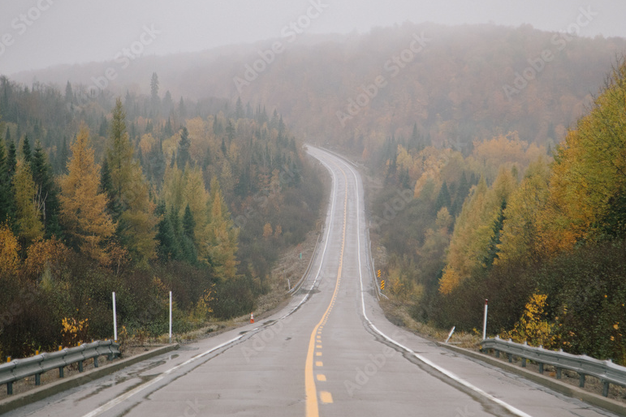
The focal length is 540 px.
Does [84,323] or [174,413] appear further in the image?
[84,323]

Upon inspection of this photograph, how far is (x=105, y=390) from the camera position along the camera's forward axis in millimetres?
9319

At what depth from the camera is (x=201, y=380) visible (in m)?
10.4

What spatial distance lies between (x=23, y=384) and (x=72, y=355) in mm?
945

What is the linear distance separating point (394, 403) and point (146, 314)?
2048 centimetres

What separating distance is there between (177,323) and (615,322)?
19388mm

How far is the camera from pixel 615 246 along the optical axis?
19.0m

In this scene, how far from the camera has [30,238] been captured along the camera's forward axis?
44.4 m

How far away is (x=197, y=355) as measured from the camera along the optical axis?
1522 cm

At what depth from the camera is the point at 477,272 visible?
45519mm

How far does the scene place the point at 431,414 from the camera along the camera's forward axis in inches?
291

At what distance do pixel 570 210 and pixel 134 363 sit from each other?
879 inches

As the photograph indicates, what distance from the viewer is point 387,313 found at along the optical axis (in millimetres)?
48934

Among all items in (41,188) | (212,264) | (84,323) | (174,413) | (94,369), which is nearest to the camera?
(174,413)

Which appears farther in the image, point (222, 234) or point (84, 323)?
point (222, 234)

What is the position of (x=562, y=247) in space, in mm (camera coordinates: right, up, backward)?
(13237, -2053, -28142)

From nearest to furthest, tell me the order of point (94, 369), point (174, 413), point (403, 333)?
point (174, 413)
point (94, 369)
point (403, 333)

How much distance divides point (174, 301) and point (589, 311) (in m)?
26.3

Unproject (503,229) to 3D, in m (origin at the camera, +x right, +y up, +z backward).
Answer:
(15.14, -1.71, -42.17)

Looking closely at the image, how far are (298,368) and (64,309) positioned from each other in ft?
31.0

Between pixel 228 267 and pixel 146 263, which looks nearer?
pixel 146 263

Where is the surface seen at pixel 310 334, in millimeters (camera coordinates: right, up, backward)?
(-106, -5869, -24937)

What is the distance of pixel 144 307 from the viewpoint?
26293 millimetres
